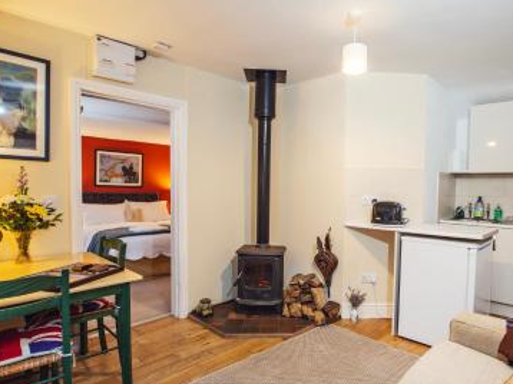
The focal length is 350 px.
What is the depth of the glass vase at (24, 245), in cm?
221.5
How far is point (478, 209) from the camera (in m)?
3.79
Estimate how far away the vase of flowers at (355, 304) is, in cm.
327.5
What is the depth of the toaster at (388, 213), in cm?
314.6
